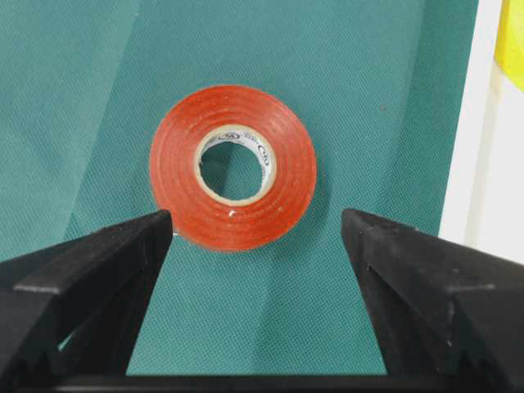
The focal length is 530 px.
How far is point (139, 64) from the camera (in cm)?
25.3
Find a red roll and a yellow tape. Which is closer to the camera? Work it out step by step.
Red roll: pixel (241, 115), depth ≈ 23.8 cm
Yellow tape: pixel (510, 40), depth ≈ 27.4 cm
Depths: 23.8 < 27.4
Closer to the camera: red roll
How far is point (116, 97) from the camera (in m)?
0.248
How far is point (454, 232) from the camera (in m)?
0.222
